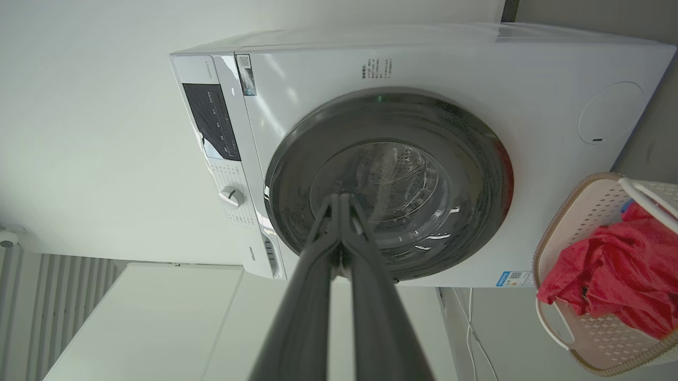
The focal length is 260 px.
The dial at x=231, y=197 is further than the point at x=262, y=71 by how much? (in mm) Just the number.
158
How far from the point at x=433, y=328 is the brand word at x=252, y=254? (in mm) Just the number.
1073
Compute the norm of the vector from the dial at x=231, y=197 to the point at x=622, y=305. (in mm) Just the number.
773
